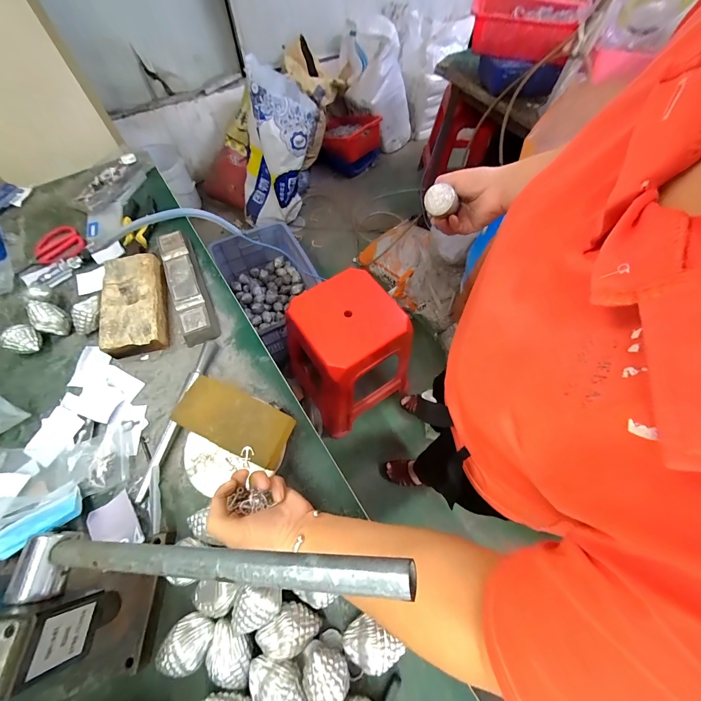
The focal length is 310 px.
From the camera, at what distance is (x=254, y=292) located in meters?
1.37

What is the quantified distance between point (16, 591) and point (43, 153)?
1583 millimetres

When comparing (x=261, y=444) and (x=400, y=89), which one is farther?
(x=400, y=89)

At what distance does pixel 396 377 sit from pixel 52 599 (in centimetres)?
92.2

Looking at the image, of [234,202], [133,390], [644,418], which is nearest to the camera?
[644,418]

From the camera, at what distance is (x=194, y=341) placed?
512mm

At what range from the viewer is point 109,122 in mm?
1261

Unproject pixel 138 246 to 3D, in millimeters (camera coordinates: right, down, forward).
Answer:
(-424, -208, 609)

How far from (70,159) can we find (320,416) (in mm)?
1432

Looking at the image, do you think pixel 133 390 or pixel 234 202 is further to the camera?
pixel 234 202

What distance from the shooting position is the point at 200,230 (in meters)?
1.15

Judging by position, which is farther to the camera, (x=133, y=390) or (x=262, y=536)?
(x=133, y=390)

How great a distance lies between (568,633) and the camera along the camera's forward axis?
146 mm

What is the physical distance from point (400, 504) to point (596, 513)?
1028 mm

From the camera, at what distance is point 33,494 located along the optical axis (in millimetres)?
420

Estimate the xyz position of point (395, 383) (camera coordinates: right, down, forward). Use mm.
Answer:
(158, 116, 1084)

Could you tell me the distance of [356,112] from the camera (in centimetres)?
148.9

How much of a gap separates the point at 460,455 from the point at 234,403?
0.30 m

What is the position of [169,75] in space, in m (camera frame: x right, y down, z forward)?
(-0.858, -1.306, 1.449)

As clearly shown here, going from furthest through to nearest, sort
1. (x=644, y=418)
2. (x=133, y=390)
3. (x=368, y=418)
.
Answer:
(x=368, y=418) > (x=133, y=390) > (x=644, y=418)

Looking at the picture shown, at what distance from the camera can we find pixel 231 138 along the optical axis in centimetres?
141.1

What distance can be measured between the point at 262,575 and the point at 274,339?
3.253ft

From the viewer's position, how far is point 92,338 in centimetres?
52.8
